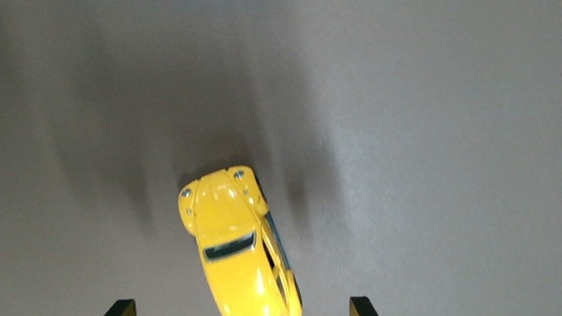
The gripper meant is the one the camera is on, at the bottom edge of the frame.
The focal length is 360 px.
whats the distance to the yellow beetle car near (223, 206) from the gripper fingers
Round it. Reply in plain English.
Distance from the fingertips to the yellow beetle car: 5 centimetres.
